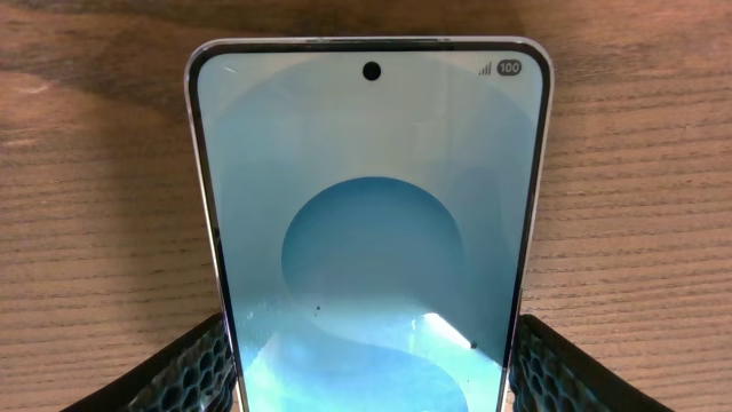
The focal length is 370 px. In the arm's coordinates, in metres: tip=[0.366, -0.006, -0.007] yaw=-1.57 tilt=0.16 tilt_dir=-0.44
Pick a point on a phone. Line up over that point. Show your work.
Phone: at (370, 136)
Where the gripper would land: (365, 338)
Error right in the image ≈ -0.001 m
Error up in the image ≈ 0.052 m
Image right, in the arm's axes = (cos(yaw), sin(yaw)) = (cos(-1.57), sin(-1.57)) = (0.001, -1.000)
Image up, in the arm's axes = (-sin(yaw), cos(yaw)) = (1.000, 0.001)
Move = error right * image right + error up * image up = -0.001 * (0.001, -1.000) + 0.052 * (1.000, 0.001) = (0.052, 0.001) m
New position = tip + move = (0.366, -0.006) + (0.052, 0.001) = (0.418, -0.005) m
Length of the move = sqrt(0.052^2 + 0.001^2) = 0.052 m
Lined up to begin with (within 0.02 m)? 0.052 >= 0.02, so no
